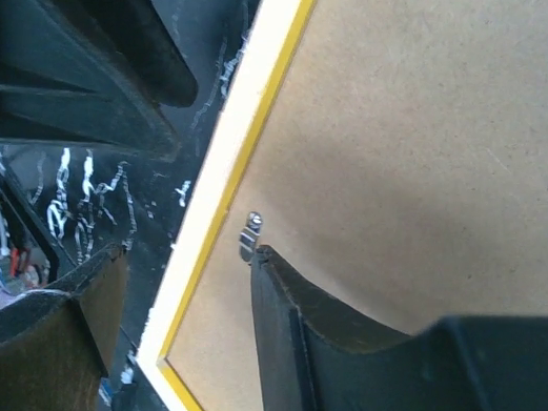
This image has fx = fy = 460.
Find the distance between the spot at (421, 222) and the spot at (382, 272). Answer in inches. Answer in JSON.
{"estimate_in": 0.9}
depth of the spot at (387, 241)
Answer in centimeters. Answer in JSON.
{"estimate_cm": 15.5}
